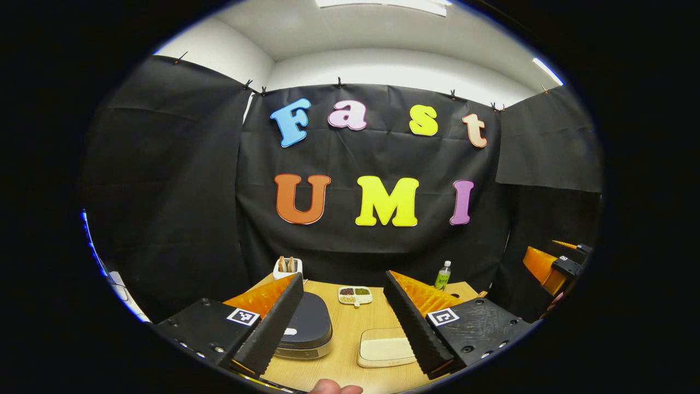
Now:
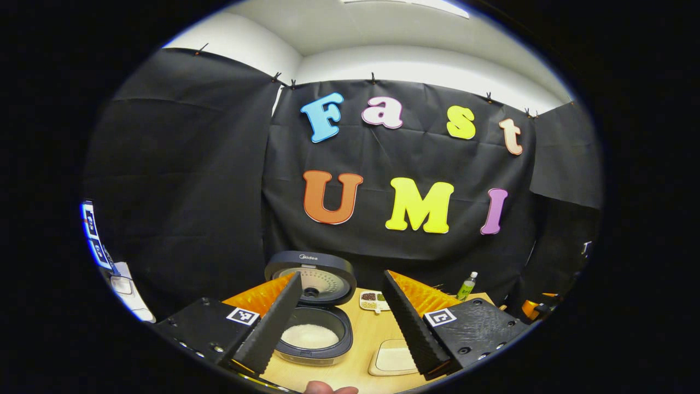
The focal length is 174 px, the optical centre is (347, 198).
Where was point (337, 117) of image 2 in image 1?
[304, 122]
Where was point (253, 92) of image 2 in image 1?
[225, 100]
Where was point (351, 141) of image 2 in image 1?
[318, 144]
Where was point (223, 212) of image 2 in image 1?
[201, 218]
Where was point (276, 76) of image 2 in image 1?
[248, 84]
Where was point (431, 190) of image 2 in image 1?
[396, 186]
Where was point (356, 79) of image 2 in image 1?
[323, 84]
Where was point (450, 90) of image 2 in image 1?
[414, 90]
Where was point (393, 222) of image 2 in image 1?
[362, 219]
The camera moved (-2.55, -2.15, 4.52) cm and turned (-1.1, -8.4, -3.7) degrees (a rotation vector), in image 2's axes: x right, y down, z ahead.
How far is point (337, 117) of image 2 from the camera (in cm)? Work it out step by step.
Match in image 1: (304, 122)
Lens distortion: too large to triangulate
Depth ≈ 87.5 cm
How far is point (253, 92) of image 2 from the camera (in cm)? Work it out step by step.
Match in image 1: (225, 100)
Lens distortion: too large to triangulate
Depth ≈ 69.6 cm
